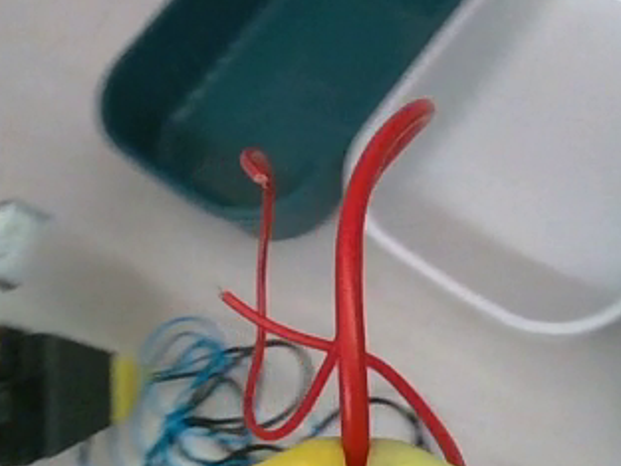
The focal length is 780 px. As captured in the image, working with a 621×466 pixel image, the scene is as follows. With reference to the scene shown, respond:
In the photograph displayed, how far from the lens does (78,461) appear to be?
0.453 meters

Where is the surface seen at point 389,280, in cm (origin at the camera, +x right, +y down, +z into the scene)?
(4.6, 2.7, 44.7)

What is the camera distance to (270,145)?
50.3 cm

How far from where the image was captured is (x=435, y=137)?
0.461 metres

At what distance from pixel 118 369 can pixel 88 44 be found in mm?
279

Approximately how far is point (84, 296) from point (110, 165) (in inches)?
3.65

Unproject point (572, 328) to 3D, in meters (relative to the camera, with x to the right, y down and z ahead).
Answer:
(0.118, 0.043, 0.346)

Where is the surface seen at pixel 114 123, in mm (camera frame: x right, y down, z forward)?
(-117, -66, 471)

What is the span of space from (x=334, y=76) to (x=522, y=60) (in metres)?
0.121

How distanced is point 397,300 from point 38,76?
0.327 m

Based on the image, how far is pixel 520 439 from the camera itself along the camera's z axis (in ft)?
1.293

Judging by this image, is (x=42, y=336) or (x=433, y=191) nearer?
(x=42, y=336)

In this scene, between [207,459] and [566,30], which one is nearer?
[207,459]

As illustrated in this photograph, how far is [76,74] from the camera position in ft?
1.884

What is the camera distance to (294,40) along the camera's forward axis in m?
0.531

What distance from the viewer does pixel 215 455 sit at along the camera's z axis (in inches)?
17.03

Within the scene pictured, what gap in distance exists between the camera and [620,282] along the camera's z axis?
40.8 centimetres

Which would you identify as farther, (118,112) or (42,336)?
(118,112)

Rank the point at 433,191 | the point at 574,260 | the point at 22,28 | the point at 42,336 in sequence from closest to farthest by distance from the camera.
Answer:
the point at 42,336, the point at 574,260, the point at 433,191, the point at 22,28

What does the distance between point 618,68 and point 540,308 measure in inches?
6.25

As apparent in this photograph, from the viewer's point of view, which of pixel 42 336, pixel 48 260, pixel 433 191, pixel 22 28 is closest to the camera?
pixel 42 336

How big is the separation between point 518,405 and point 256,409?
0.142 m

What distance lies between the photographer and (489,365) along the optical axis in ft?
1.354
